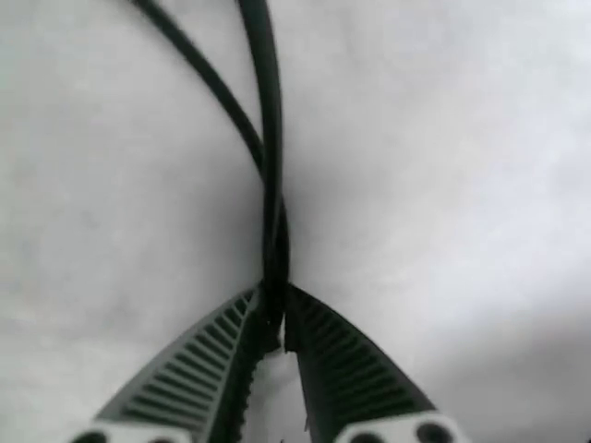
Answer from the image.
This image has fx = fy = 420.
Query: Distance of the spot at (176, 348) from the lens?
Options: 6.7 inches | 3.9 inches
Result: 3.9 inches
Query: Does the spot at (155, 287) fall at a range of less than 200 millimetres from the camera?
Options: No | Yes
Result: Yes
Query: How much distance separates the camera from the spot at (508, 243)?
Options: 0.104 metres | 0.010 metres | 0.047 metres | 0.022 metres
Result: 0.104 metres
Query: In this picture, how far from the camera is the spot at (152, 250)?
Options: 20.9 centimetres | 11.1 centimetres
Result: 11.1 centimetres
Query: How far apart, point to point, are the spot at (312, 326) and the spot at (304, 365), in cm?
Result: 1.1 centimetres
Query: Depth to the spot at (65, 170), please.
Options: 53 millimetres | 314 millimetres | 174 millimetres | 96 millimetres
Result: 96 millimetres
